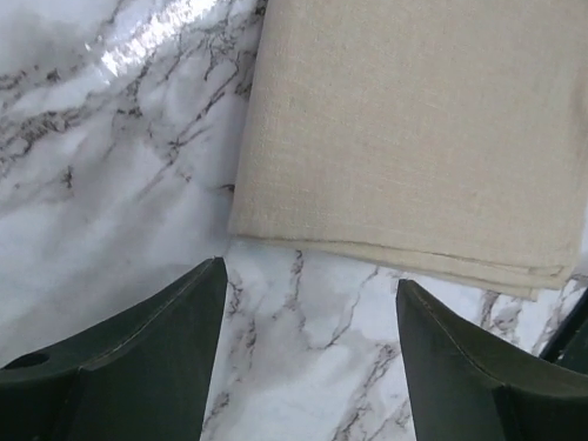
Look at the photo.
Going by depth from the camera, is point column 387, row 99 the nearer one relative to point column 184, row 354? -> no
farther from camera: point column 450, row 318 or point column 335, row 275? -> point column 335, row 275
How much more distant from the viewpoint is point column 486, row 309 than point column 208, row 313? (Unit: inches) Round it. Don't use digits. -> six inches
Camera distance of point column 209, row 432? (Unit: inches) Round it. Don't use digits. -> eight inches
